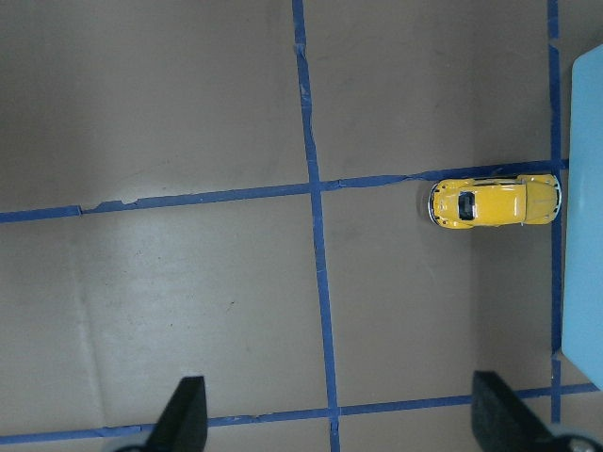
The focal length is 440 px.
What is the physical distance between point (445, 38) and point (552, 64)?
10.7cm

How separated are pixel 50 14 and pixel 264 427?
0.461 metres

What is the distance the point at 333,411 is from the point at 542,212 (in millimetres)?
292

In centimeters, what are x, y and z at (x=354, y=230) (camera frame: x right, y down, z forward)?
(4.7, 0.7, 43.6)

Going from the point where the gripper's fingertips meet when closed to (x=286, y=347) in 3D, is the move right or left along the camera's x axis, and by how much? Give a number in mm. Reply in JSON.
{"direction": "left", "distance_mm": 32}

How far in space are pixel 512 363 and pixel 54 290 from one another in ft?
1.576

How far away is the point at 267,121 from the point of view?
41.7 cm

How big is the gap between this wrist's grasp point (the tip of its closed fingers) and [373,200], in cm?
28.9

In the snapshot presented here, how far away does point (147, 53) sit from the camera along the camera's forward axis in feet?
1.331

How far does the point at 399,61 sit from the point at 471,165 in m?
0.123

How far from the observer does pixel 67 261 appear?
1.430ft

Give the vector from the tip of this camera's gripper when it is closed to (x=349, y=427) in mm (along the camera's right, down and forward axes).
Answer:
(34, 161, 309)

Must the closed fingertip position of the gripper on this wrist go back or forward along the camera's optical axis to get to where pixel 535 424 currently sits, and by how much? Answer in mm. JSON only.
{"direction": "back", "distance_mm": 48}

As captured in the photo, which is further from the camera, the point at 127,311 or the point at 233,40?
the point at 127,311

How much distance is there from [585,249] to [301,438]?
1.127 ft

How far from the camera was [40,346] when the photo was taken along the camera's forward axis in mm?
450

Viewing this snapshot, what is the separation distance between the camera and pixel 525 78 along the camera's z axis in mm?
414

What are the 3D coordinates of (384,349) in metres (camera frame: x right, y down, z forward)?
(0.081, 0.133, 0.456)

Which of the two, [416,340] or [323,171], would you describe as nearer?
[323,171]

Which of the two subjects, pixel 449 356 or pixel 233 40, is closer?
pixel 233 40

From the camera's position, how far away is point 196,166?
0.423 m

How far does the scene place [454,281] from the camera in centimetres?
44.5

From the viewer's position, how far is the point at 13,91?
0.408m

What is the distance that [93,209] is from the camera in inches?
16.85

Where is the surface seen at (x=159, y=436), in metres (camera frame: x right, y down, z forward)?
(-0.037, 0.054, 0.110)
